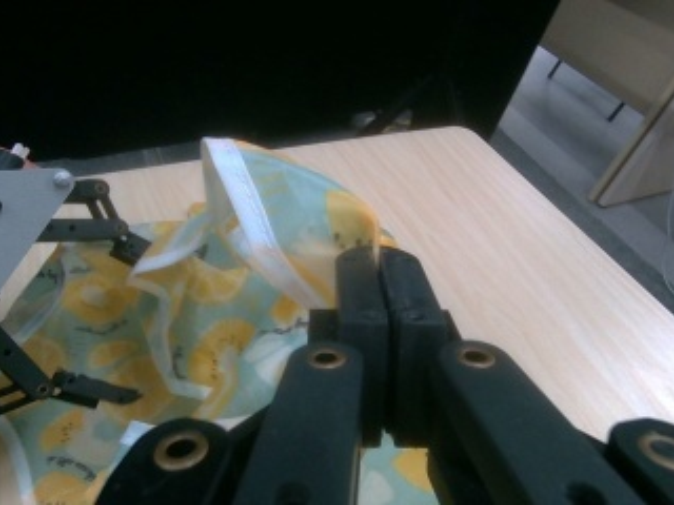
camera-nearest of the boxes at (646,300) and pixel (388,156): no boxes in this image
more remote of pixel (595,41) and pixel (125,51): pixel (595,41)
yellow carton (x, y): no yellow carton in this image
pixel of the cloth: (203,306)
